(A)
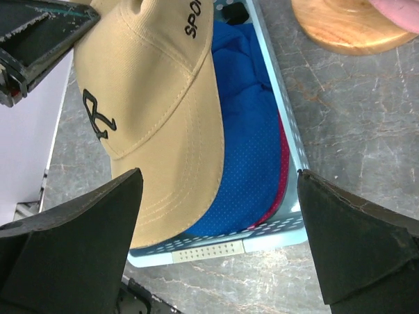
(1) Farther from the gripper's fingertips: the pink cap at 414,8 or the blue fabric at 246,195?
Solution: The pink cap.
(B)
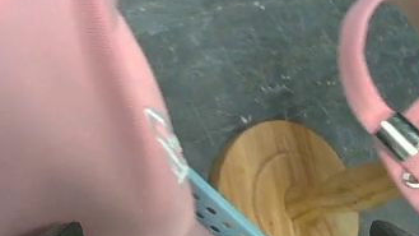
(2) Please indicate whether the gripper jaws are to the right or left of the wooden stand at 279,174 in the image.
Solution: Left.
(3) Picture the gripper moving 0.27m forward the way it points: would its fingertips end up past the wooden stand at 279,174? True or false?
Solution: True.
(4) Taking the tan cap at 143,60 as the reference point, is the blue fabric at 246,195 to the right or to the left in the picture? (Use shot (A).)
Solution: Right.
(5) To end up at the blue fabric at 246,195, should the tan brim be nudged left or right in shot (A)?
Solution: Right.
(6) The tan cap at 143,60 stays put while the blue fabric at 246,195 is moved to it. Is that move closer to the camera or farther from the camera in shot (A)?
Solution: Closer.
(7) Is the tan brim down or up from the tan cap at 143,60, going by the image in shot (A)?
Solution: Down.
